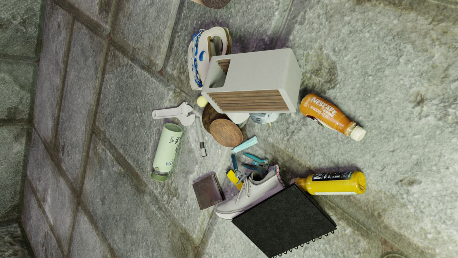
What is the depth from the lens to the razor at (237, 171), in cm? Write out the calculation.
Edges: (233, 154), (238, 184)
True size across the line of sight ≈ 9.3 cm
Size in the image = sqrt((238 - 233)^2 + (184 - 154)^2) = 30 px
Focal length ≈ 330 px
Depth = focal length * true size / size in the image = 330 * 9.3 / 30 = 102.3 cm
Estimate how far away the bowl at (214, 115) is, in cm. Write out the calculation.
Edges: (208, 103), (210, 133)
True size across the line of sight ≈ 10.0 cm
Size in the image = sqrt((210 - 208)^2 + (133 - 103)^2) = 30 px
Depth = focal length * true size / size in the image = 330 * 10.0 / 30 = 110.0 cm
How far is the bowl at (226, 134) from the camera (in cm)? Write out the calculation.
Edges: (210, 133), (242, 133)
True size across the line of sight ≈ 10.0 cm
Size in the image = 242 - 210 = 32 px
Depth = focal length * true size / size in the image = 330 * 10.0 / 32 = 103.1 cm
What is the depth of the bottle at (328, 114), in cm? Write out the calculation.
Edges: (301, 99), (363, 136)
True size across the line of sight ≈ 17.3 cm
Size in the image = sqrt((363 - 301)^2 + (136 - 99)^2) = 72 px
Depth = focal length * true size / size in the image = 330 * 17.3 / 72 = 79.3 cm
